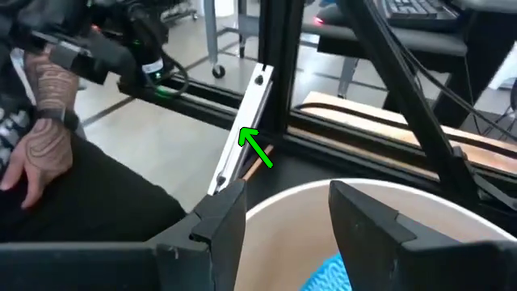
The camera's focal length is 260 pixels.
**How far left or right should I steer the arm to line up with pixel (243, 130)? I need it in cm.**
2.7 cm left.

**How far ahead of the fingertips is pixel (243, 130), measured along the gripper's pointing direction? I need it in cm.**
17.0 cm.

